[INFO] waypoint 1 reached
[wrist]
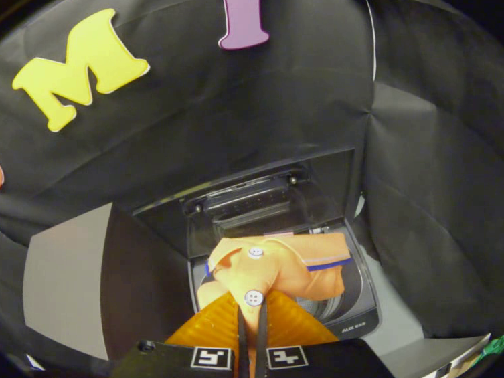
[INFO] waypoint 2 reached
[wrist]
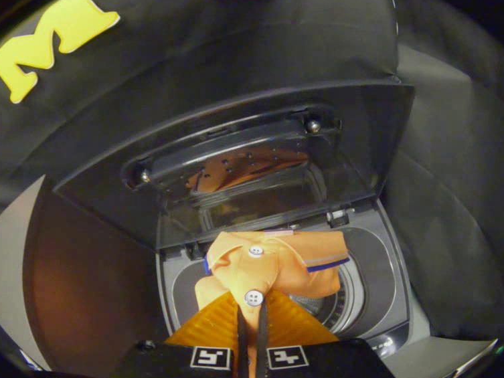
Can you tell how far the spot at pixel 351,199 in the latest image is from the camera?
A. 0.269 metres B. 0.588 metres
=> A
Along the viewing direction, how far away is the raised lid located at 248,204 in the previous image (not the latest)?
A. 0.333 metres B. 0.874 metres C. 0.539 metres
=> A
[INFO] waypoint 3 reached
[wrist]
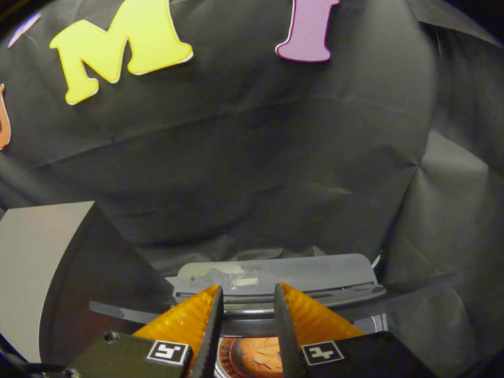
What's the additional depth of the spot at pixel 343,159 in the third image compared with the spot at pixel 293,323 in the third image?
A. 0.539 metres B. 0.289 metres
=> A
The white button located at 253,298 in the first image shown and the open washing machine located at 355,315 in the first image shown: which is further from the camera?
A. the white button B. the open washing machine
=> B
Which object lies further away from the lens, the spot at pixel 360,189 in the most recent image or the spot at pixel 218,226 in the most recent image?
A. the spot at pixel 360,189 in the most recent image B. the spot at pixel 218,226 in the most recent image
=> B
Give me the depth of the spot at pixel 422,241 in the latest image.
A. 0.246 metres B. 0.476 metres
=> B
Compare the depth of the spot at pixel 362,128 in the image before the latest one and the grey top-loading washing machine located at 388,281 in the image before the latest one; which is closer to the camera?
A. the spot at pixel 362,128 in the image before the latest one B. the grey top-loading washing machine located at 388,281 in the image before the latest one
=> A
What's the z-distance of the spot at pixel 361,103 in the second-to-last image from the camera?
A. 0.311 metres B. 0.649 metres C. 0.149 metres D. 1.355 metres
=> C
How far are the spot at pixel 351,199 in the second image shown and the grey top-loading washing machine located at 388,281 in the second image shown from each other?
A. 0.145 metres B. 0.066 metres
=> A
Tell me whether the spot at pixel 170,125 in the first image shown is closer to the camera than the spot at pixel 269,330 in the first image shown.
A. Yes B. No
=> B
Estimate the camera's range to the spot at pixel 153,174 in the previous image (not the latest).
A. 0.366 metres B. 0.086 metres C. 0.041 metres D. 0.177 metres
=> D
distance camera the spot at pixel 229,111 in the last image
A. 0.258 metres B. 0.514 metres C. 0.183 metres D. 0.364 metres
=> B
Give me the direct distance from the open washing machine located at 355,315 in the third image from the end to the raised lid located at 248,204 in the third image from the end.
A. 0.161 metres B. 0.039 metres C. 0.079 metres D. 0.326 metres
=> D
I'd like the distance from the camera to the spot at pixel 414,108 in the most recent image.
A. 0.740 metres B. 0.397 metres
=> B
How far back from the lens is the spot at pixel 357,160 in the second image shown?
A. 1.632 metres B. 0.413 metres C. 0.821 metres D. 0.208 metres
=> D
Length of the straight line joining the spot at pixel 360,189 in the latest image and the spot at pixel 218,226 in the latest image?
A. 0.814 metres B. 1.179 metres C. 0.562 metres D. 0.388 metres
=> C
